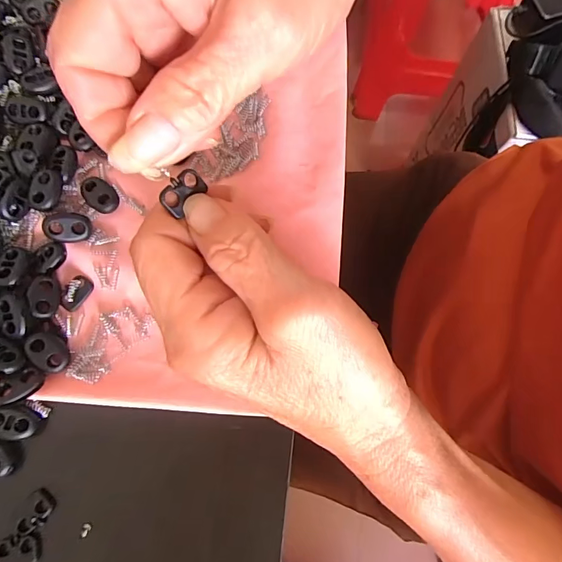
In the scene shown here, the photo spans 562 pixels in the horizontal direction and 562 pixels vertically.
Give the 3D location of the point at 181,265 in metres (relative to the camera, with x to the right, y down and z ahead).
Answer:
(-0.033, -0.005, 0.130)

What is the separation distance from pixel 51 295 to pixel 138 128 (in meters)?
0.111

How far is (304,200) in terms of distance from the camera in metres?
0.209

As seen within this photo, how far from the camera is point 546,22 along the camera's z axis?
543mm

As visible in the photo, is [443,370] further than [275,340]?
Yes

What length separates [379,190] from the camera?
15.58 inches

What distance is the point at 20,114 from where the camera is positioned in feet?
0.681

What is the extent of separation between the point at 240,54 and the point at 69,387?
161 millimetres

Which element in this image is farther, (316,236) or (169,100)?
(316,236)

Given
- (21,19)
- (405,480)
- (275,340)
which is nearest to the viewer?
(275,340)

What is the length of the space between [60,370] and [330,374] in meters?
0.136

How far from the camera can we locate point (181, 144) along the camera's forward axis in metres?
0.129

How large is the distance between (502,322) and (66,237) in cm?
26.0

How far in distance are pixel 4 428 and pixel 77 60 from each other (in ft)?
0.520

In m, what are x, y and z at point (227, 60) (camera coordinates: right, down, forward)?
(-0.016, -0.065, 0.116)

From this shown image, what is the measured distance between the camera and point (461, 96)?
0.711m

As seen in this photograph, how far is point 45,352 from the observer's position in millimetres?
184

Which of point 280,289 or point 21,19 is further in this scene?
point 21,19

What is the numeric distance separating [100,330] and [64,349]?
18mm

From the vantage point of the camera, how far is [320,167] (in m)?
0.214

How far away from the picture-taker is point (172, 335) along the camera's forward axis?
0.416 feet

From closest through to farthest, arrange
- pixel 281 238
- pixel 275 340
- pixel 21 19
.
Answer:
pixel 275 340, pixel 281 238, pixel 21 19

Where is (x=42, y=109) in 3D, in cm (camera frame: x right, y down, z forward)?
(-12.7, -9.1, 21.0)
